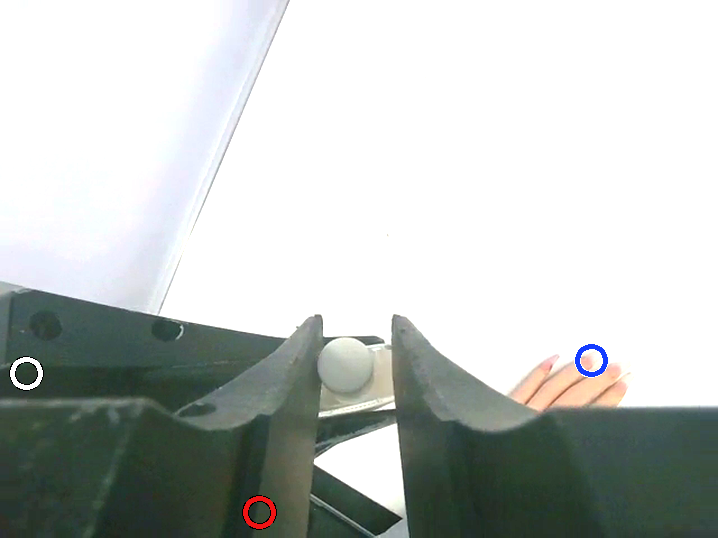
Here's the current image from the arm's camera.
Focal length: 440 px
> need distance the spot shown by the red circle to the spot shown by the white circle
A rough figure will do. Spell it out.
four inches
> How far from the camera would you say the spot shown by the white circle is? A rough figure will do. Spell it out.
five inches
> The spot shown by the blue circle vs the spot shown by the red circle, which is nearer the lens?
the spot shown by the red circle
